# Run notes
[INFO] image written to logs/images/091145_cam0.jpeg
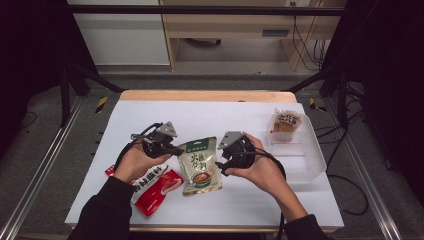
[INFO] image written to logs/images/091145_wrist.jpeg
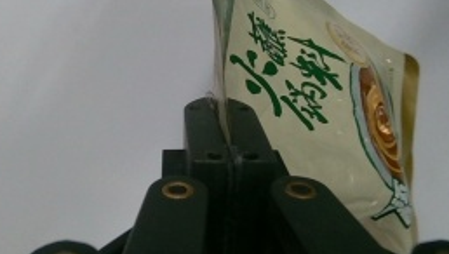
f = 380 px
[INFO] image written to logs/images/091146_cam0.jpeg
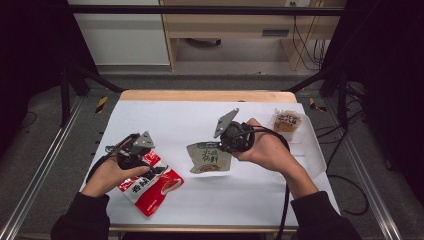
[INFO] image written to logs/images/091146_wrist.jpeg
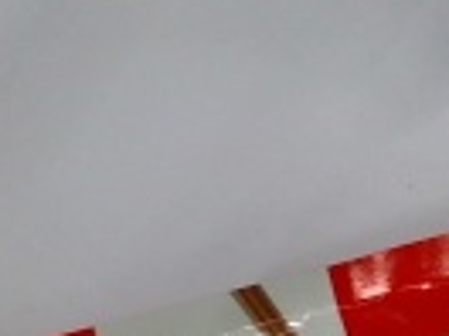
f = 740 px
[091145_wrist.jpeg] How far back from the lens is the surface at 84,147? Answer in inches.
I'd estimate 7 inches.
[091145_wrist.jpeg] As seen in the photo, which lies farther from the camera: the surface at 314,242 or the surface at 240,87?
The surface at 240,87 is the more distant one.
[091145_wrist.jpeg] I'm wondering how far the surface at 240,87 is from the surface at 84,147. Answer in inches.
Straight line: 4 inches.
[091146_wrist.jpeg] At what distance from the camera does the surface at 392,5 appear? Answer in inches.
About 9 inches from the camera.
